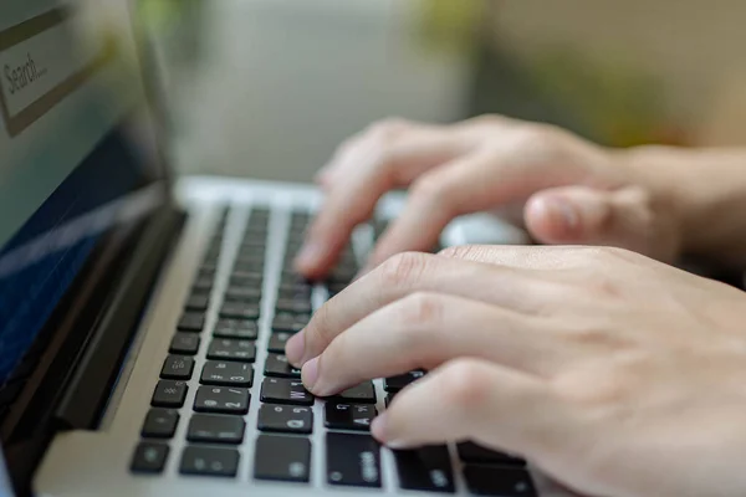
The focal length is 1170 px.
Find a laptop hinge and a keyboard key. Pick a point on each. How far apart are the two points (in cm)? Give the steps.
Laptop hinge: at (117, 326), depth ≈ 42.1 cm
Keyboard key: at (486, 455), depth ≈ 36.0 cm
Difference across the image ≈ 13.1 cm
Depth difference = 42.1 − 36.0 = 6.1 cm
Distance = √(difference across the image² + depth difference²) = √(13.1² + 6.1²) = 14.5 cm
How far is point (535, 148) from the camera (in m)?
0.50
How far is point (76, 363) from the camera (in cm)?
38.8
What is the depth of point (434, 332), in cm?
35.6
